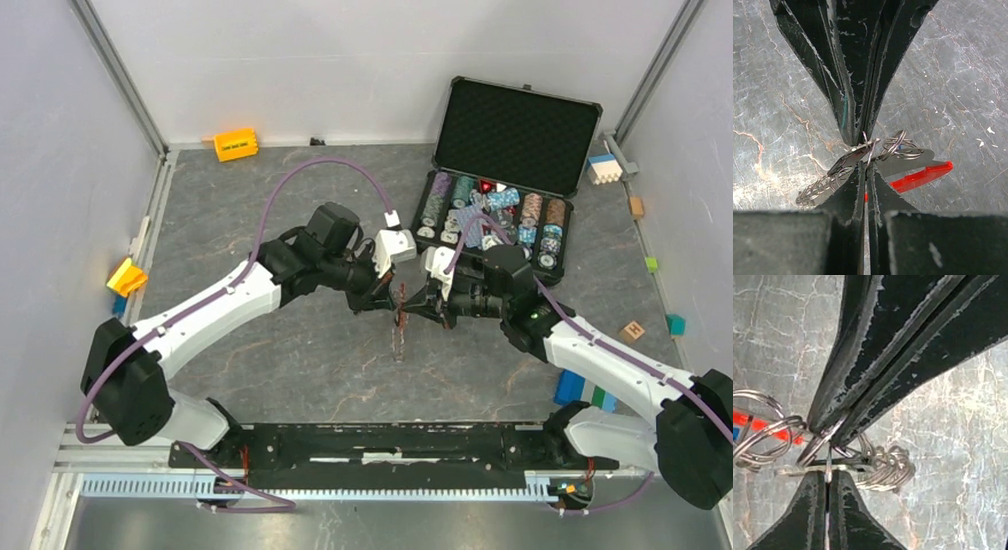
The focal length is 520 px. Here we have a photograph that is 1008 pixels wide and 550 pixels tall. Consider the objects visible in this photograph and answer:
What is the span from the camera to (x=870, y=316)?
4.39 inches

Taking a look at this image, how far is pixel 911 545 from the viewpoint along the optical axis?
324 millimetres

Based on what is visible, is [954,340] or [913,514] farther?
[913,514]

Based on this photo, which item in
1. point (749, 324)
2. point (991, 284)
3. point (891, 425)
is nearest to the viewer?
point (991, 284)

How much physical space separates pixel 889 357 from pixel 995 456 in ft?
0.776

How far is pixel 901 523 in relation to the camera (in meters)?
0.323

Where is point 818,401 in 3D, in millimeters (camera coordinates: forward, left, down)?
(147, 15, -3)

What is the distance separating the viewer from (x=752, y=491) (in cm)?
29.8

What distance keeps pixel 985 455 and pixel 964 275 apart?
253mm

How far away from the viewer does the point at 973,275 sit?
0.326 feet

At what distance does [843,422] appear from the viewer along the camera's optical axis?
0.144 meters

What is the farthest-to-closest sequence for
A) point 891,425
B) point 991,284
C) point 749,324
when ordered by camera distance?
point 891,425 > point 749,324 > point 991,284

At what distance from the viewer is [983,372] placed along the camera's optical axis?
34.2cm

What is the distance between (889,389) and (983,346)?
2.7 centimetres

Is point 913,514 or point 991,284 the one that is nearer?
point 991,284

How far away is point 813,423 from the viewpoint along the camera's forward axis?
0.148m

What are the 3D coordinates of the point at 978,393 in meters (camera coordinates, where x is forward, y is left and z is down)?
(0.341, -0.069, -0.012)

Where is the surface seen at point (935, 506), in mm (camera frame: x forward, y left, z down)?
(329, -40, 59)

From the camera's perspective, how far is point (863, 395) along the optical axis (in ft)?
0.446

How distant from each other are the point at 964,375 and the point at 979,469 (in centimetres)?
6.2

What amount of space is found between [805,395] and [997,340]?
20.8cm

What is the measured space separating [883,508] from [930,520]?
0.104 ft

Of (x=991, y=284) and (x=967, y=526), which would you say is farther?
(x=967, y=526)
